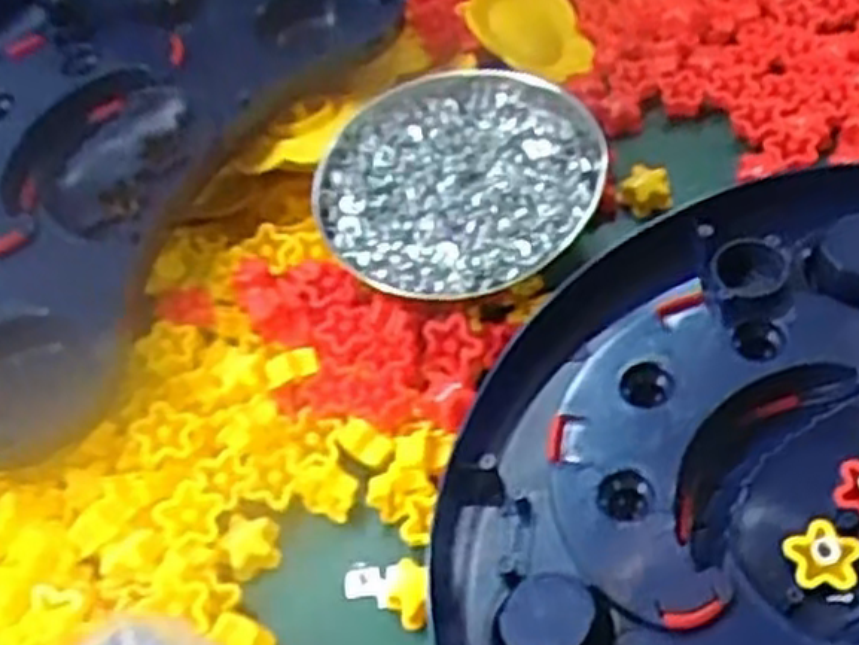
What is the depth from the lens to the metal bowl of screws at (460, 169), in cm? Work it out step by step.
Opposite edges: (311, 184), (606, 184)
Physical size across the line of sight ≈ 13.9 cm
Size in the image = 606 - 311 = 295 px
Focal length ≈ 1060 px
Distance from the camera = focal length × physical size / size in the image = 1060 × 13.9 / 295 = 49.9 cm
